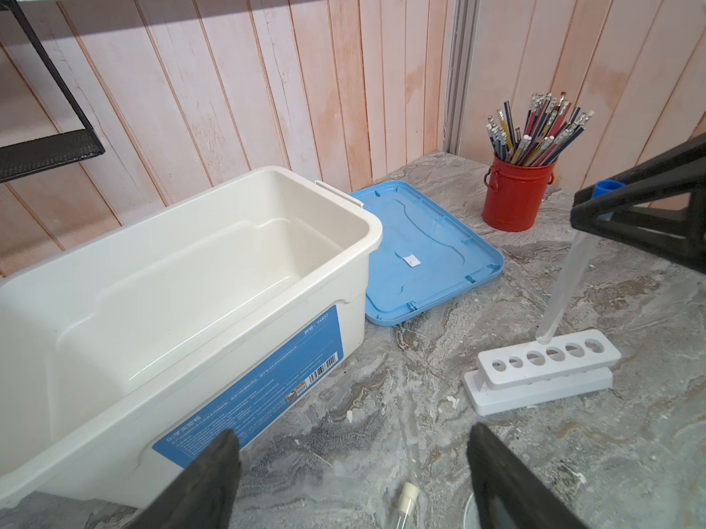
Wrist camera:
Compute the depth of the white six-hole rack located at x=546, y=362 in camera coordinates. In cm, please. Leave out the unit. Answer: 30.5
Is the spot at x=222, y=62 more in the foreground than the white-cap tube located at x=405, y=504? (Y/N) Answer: N
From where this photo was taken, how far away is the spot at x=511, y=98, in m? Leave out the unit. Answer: 0.694
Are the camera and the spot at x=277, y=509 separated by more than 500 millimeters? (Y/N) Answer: N
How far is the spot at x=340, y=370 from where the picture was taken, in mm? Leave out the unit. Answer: 373
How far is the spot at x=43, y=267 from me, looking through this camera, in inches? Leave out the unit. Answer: 11.7
